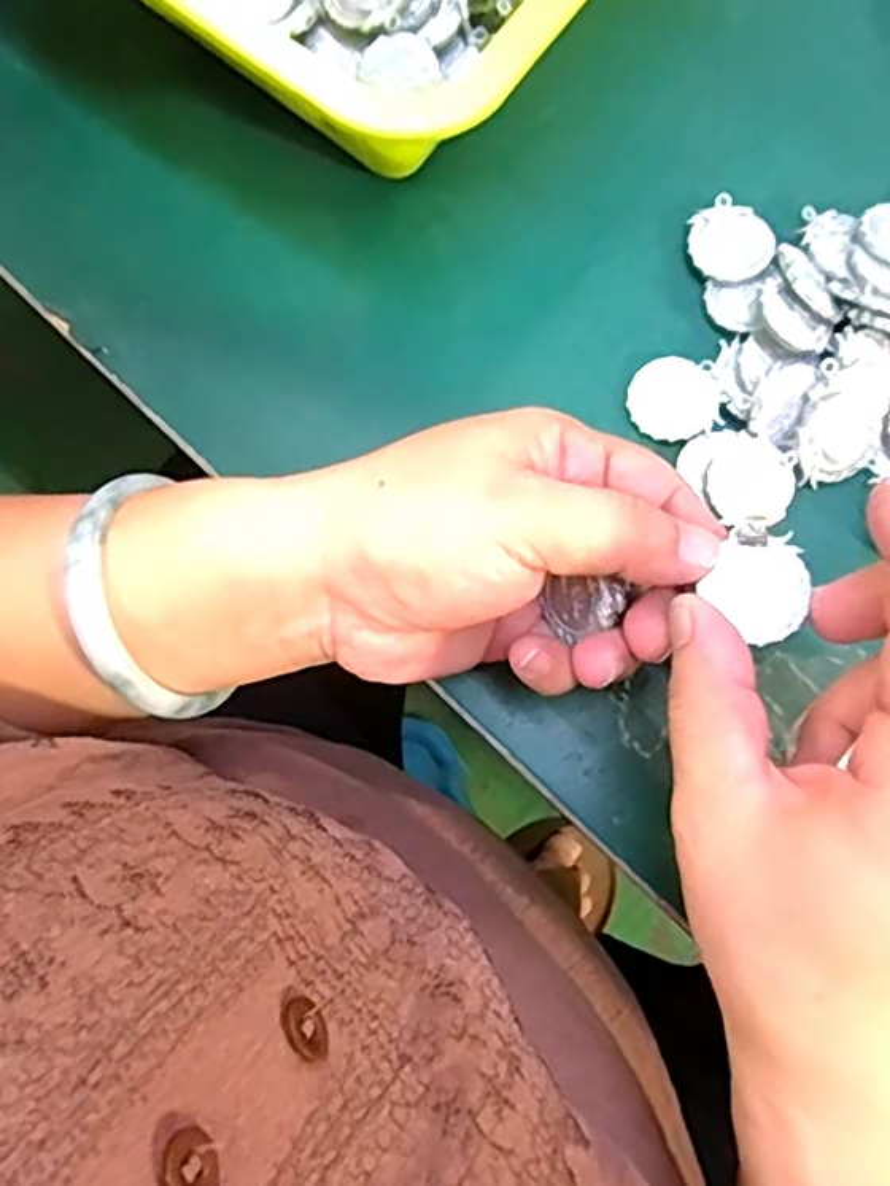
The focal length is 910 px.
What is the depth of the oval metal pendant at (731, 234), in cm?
30.7
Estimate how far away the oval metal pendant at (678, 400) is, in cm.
29.7
